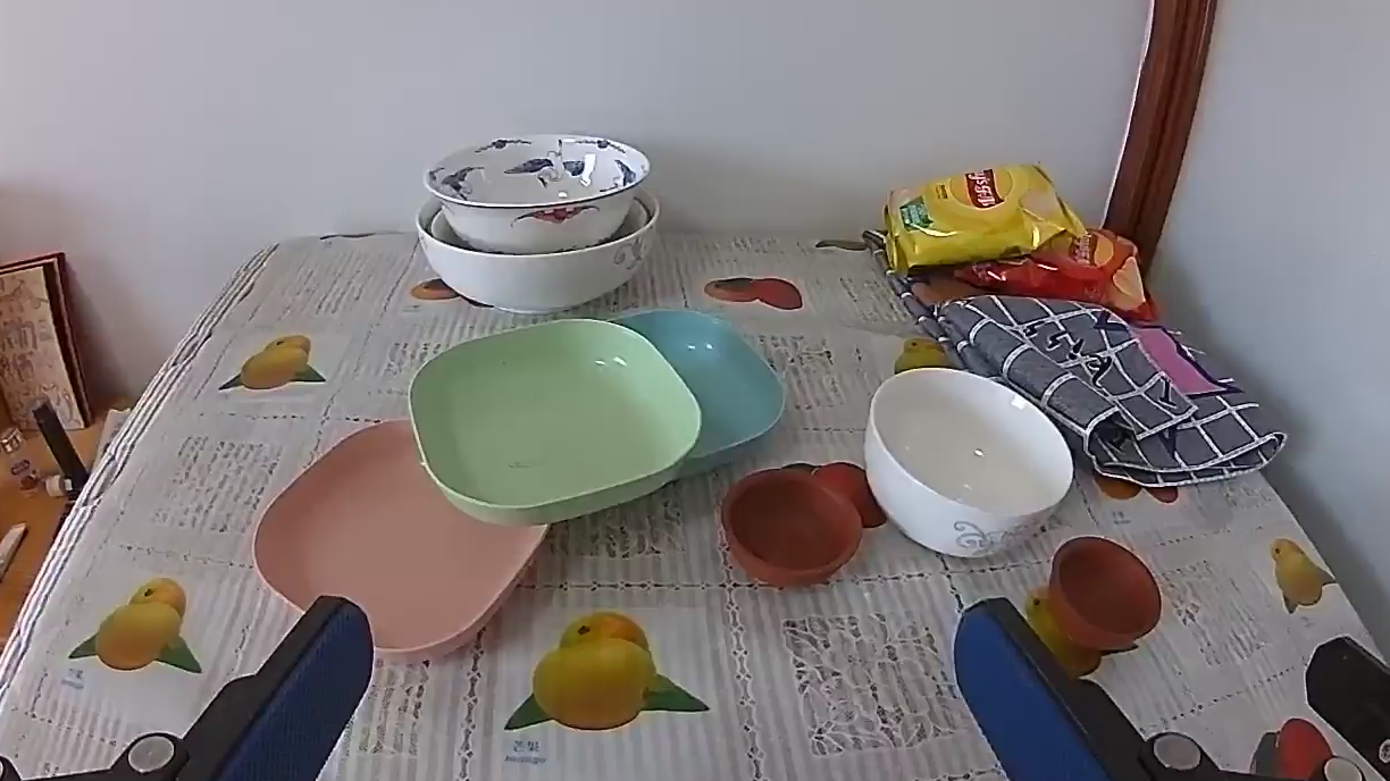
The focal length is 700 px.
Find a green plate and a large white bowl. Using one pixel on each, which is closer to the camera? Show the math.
Green plate: pixel (553, 421), depth ~ 38.8 cm
Large white bowl: pixel (560, 278), depth ~ 49.1 cm
Compare the depths: 38.8 < 49.1
Closer to the camera: green plate
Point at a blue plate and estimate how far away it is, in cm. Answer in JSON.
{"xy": [736, 391], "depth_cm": 45.3}
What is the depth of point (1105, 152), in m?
0.675
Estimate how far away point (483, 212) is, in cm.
47.3
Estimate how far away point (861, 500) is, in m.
0.397
